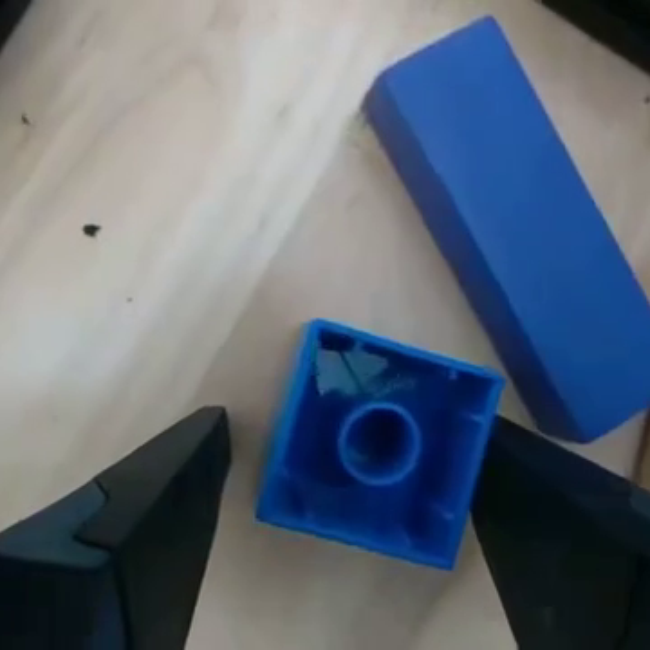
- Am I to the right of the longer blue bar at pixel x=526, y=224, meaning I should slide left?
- No
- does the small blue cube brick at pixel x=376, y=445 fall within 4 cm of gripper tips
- Yes
